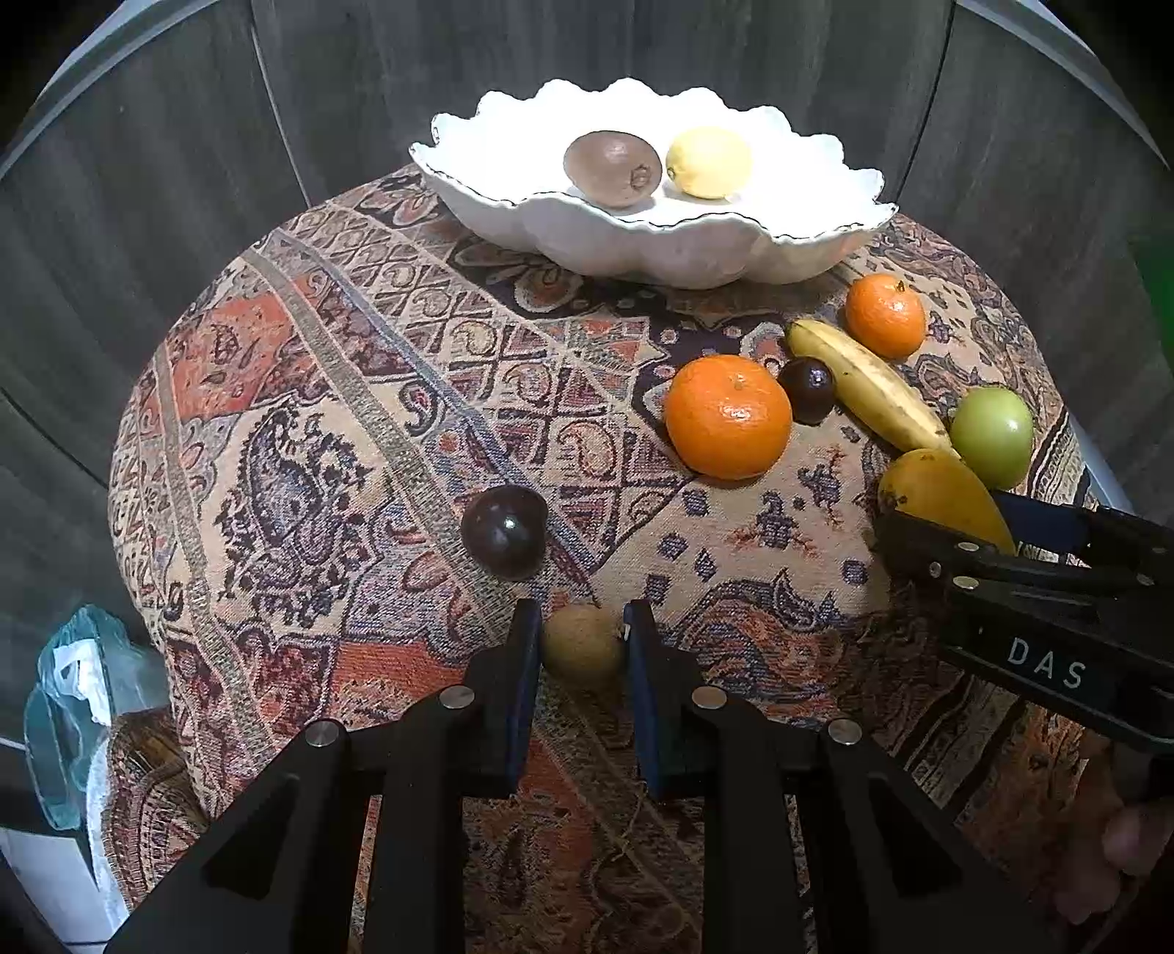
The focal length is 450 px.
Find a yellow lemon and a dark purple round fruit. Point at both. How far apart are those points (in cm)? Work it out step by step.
Yellow lemon: pixel (706, 160), depth ~ 21.8 cm
Dark purple round fruit: pixel (503, 525), depth ~ 13.2 cm
Gap across the image ~ 24.3 cm
Depth gap = 21.8 - 13.2 = 8.6 cm
Distance = sqrt(gap across the image**2 + depth gap**2) = sqrt(24.3**2 + 8.6**2) = 25.8 cm
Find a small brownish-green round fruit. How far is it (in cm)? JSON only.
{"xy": [580, 634], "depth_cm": 10.6}
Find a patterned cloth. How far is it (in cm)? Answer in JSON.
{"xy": [376, 365], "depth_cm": 18.9}
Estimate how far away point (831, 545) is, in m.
0.148
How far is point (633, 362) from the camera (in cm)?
18.9
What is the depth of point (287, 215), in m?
0.316
